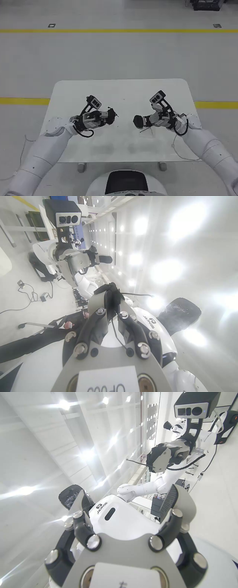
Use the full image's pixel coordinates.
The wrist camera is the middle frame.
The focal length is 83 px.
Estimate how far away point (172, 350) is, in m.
0.350
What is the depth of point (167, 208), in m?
3.050
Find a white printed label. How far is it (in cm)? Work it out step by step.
Pixel: (108, 379)
Endpoints: (77, 379), (137, 379)
Size in the image = 137 - 77 = 60 px
Real size ≈ 3.5 cm
Depth = focal length × real size / size in the image = 83 × 3.5 / 60 = 4.8 cm
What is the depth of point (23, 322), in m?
1.228
